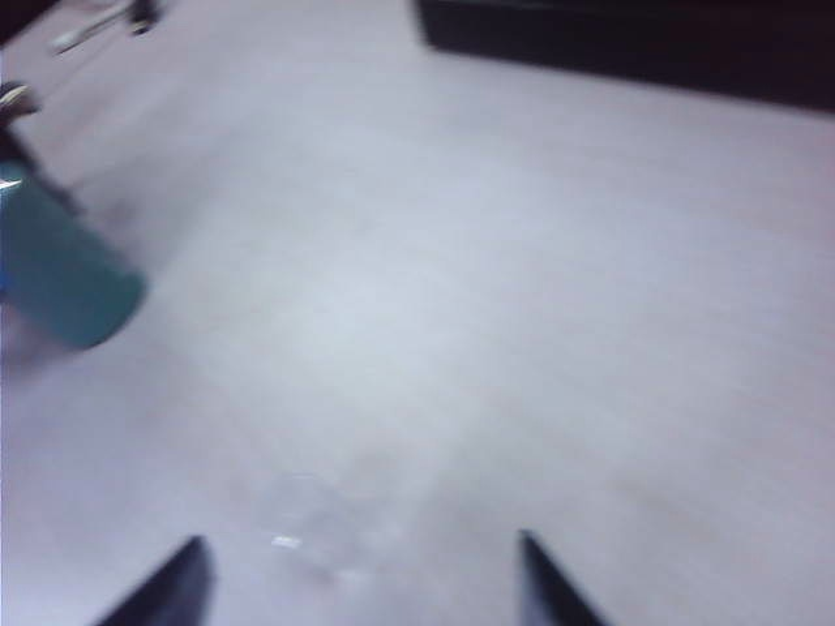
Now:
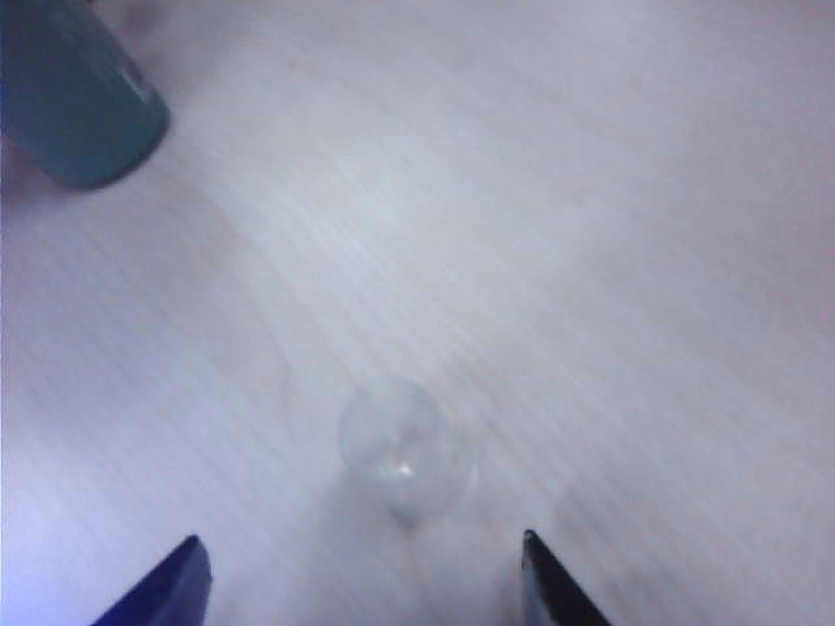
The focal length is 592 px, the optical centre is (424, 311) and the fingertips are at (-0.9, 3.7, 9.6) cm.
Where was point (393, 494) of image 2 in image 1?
[310, 559]
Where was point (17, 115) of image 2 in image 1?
[28, 305]
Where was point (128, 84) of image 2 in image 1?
[110, 272]
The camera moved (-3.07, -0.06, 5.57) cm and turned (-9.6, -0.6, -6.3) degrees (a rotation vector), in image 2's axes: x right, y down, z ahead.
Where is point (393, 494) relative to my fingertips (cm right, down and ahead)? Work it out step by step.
Match in image 1: (310, 559)
Lens distortion: small
With the camera's turn undone = (310, 559) rotated by (9.6, 0.6, 6.3) degrees = (302, 436)
Shift in x = 302 - 393 = -91 px
Pixels from centre = 302 - 424 = -122 px
Depth = (focal length * move right - pixels from centre * move ahead) / shift = (592 * (-3.07) - (-122) * 5.57) / (-91) = (-1817.44 - (-679.54)) / (-91) = -1137.9 / (-91) = 12.5 cm
Right of the camera = (x - centre x) * depth / focal length = (393 - 424) * 12.5 / 592 = -0.7 cm
Down from the camera = (y - centre y) * depth / focal length = (494 - 311) * 12.5 / 592 = 3.9 cm
Offset = (right, down, depth) - fingertips = (-0.7, 3.9, 12.5) - (-0.9, 3.7, 9.6) = (0.2, 0.2, 2.9) cm
Is that point where the fingertips would close? no
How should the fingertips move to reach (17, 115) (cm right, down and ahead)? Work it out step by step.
Match in image 1: (28, 305)
Lens distortion: small
With the camera's turn undone = (28, 305) rotated by (9.6, 0.6, 6.3) degrees = (37, 161)
Shift in y = 161 - 115 = 46 px
Pixels from centre = 161 - 311 = -150 px
Depth = (focal length * move down - pixels from centre * move ahead) / shift = (592 * (-0.06) - (-150) * 5.57) / 46 = (-35.52 - (-835.5)) / 46 = 799.98 / 46 = 17.4 cm
Right of the camera = (x - centre x) * depth / focal length = (17 - 424) * 17.4 / 592 = -12.0 cm
Down from the camera = (y - centre y) * depth / focal length = (115 - 311) * 17.4 / 592 = -5.8 cm
Offset = (right, down, depth) - fingertips = (-12.0, -5.8, 17.4) - (-0.9, 3.7, 9.6) = (-11.1, -9.5, 7.8) cm
Is that point where the fingertips would close? no
